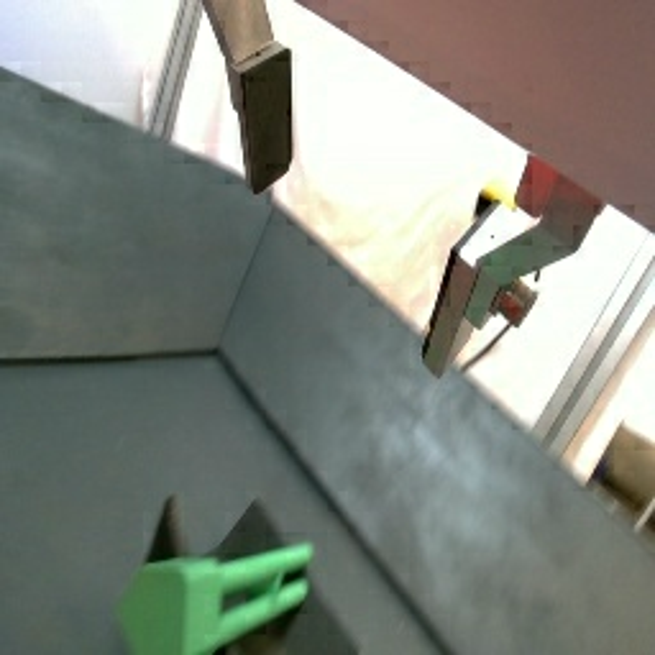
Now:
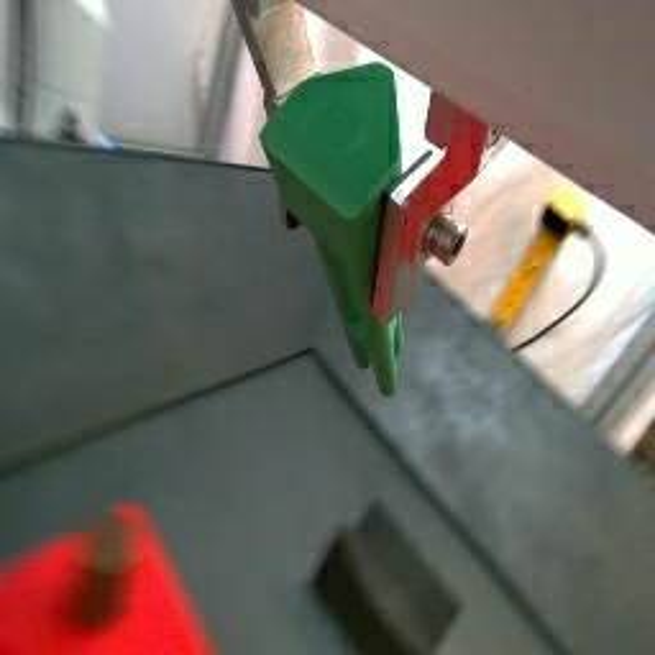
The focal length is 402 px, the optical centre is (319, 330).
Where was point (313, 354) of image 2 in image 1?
[220, 356]
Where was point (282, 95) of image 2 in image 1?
moved
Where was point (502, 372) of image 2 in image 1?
[436, 380]
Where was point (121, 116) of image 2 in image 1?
hidden
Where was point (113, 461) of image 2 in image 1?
out of view
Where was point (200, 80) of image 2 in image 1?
[146, 104]
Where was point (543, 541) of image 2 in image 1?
[481, 580]
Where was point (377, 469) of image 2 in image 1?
[278, 484]
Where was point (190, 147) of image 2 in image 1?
hidden
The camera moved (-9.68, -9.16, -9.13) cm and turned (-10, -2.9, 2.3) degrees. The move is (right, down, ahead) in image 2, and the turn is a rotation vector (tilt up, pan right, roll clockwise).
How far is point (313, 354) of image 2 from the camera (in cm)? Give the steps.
Same point in image 1: (220, 356)
Lens distortion: small
With the camera's turn undone = (220, 356) rotated by (10, 2.9, -2.3) degrees = (241, 289)
Shift in x = 241 − 313 = -72 px
Pixels from centre = 241 − 319 = -78 px
Depth = (focal length × move right − pixels from centre × move ahead) ÷ shift = (402 × (-9.68) − (-78) × (-9.13)) ÷ (-72) = (-3891.36 − 712.14) ÷ (-72) = -4603.5 ÷ (-72) = 63.9 cm
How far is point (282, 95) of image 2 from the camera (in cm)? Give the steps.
Same point in image 1: it moved, so can't triangulate
Estimated depth ≈ 13.0 cm
